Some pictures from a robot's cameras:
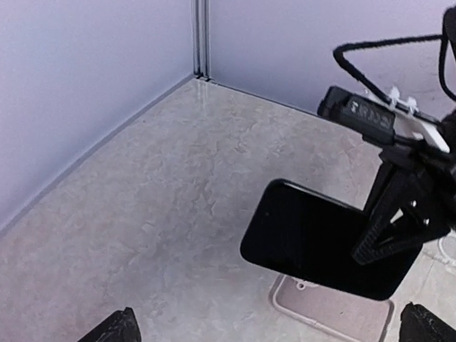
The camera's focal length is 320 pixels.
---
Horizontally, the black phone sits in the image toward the right.
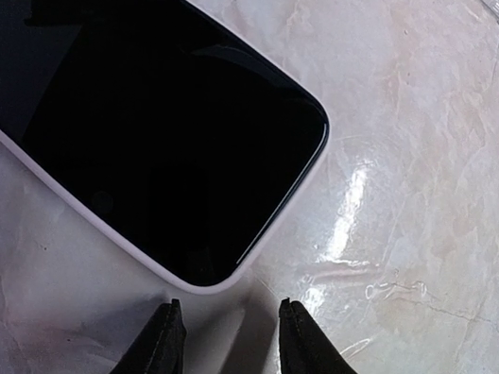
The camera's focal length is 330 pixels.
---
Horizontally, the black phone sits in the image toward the left.
